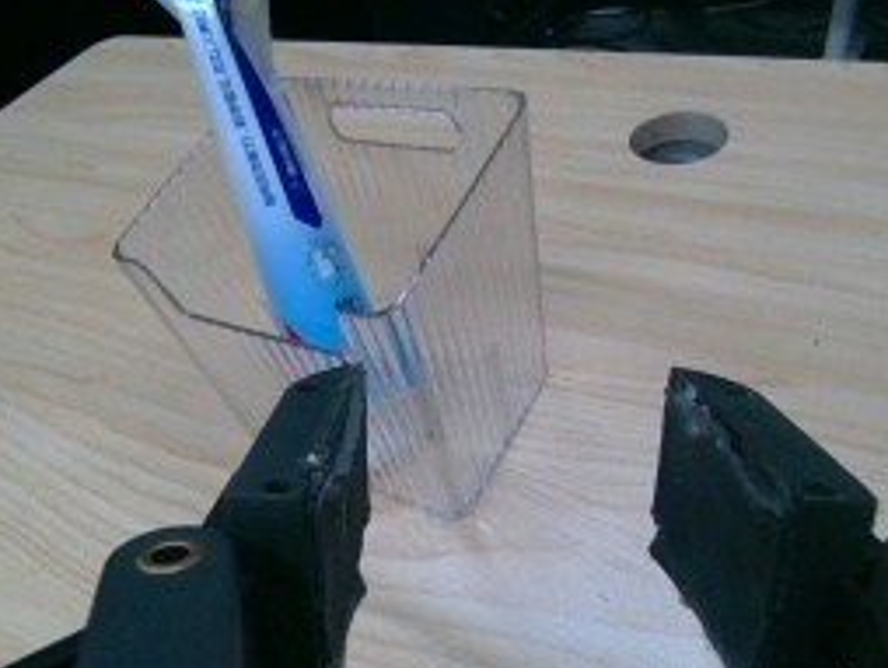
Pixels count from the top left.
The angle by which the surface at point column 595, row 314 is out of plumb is 90°.
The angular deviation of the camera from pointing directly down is 47°.
